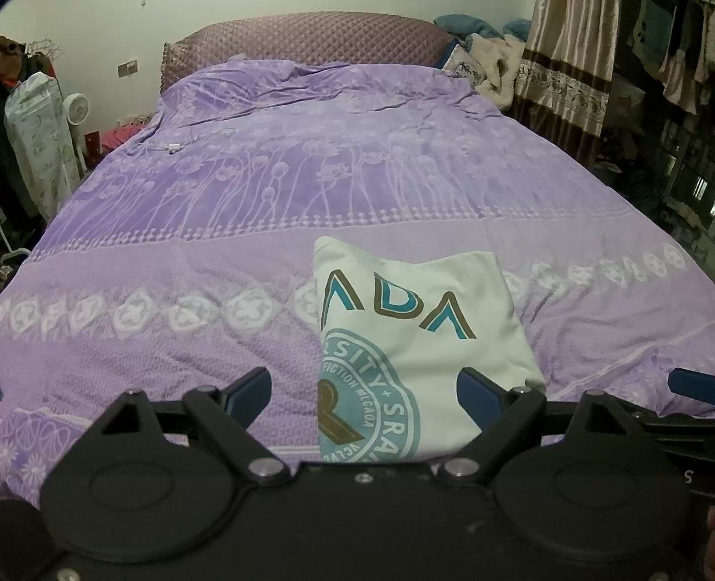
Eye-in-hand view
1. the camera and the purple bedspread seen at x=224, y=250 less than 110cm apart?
Yes
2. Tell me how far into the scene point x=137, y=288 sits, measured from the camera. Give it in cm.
44.4cm
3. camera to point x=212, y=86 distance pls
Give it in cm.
124.6cm
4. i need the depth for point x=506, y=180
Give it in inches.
31.7in
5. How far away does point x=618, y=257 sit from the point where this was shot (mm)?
591mm
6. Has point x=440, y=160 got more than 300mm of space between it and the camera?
Yes
